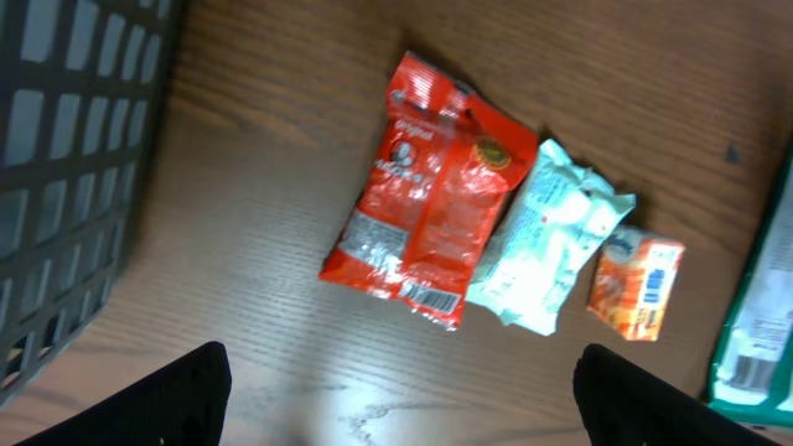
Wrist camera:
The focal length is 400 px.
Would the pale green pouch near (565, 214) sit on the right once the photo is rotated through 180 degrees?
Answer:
no
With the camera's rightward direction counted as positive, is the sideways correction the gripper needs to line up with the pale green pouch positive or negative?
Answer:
positive
